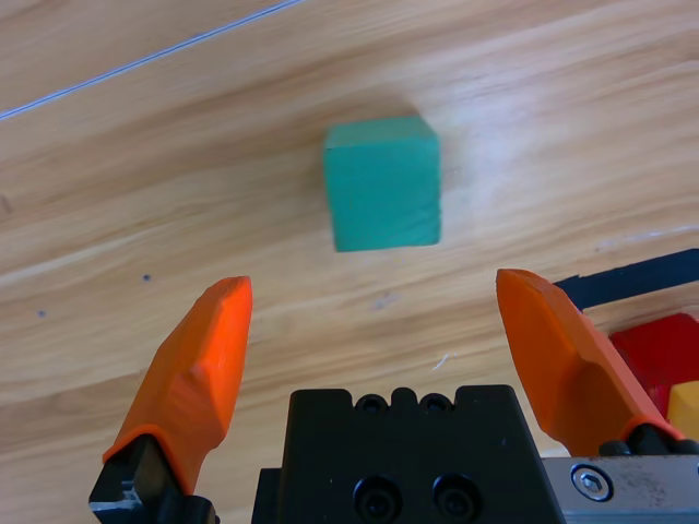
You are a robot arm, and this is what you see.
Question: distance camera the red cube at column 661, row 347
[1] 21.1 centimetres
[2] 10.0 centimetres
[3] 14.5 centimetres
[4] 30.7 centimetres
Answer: [1] 21.1 centimetres

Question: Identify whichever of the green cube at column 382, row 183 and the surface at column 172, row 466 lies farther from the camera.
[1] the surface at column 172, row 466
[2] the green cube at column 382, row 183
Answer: [2] the green cube at column 382, row 183

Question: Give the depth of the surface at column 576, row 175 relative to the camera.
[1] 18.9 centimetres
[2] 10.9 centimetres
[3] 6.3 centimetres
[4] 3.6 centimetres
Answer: [1] 18.9 centimetres

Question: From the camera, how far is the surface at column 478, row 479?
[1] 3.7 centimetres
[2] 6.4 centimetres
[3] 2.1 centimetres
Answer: [2] 6.4 centimetres

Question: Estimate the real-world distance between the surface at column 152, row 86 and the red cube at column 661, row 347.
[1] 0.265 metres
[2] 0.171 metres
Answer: [1] 0.265 metres

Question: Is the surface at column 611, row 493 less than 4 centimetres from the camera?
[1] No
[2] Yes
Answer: [1] No

